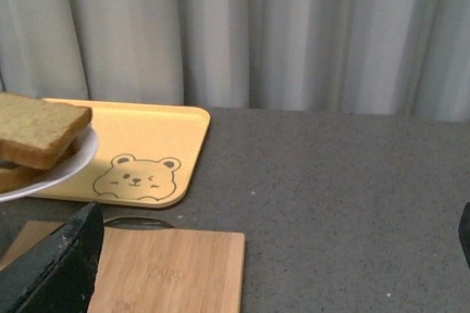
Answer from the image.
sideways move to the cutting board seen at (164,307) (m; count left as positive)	0.071
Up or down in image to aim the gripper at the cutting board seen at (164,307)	down
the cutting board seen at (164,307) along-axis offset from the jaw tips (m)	0.166
